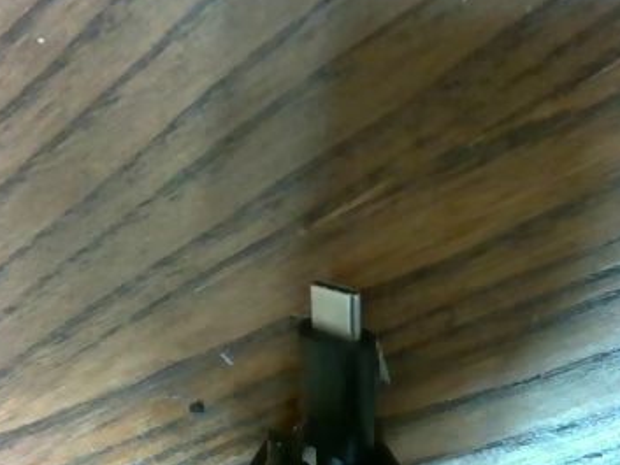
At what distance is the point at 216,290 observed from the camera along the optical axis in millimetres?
90

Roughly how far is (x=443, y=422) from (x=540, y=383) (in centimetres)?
1.6

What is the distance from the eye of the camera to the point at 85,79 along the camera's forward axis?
0.084 m

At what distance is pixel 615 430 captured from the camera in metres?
0.082

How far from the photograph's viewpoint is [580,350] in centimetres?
8.0

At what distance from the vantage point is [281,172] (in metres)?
0.081

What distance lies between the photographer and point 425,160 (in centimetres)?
7.6

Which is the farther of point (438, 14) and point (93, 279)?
point (93, 279)

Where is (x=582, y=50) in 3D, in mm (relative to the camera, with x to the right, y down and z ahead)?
(33, -22, 68)

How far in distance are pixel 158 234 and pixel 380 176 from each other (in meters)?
0.035

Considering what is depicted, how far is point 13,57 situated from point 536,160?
7.5 cm

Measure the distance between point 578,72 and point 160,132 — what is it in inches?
2.22

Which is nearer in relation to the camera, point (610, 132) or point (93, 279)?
point (610, 132)

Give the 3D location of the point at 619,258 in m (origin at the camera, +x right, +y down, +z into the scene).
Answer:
(0.042, 0.004, 0.075)

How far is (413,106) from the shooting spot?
0.075 metres

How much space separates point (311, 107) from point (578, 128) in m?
0.035

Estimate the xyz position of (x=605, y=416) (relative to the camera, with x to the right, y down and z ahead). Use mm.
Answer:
(45, 28, 82)

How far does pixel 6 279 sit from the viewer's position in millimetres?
98

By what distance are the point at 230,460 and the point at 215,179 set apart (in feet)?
0.167

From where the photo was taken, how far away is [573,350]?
8.0 cm
